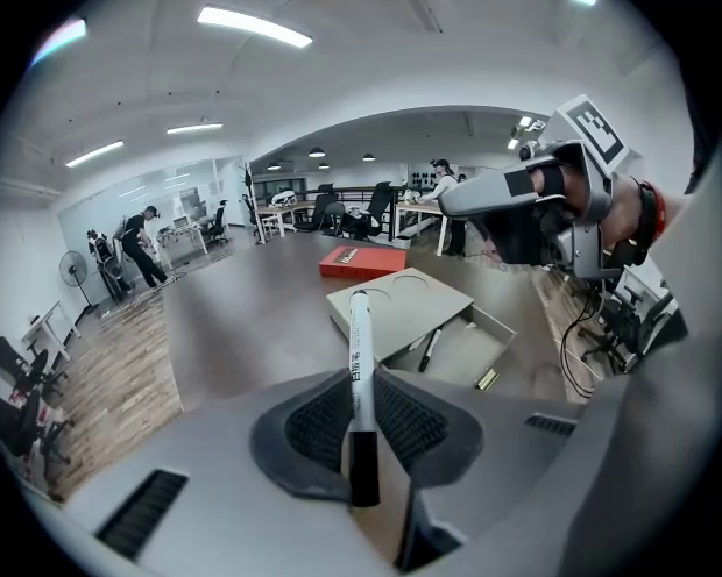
Relative to the camera, is the point at [320, 250] nearer than the point at [461, 205]? Return a boolean.
Answer:
False
Distance, the pen at [429, 350] to the point at [218, 321]? Answer 'None' if you can't see it.
Answer:
Approx. 448 millimeters
Give the depth of the point at [439, 278] relative to the camera.
Answer:
Approx. 485 millimeters
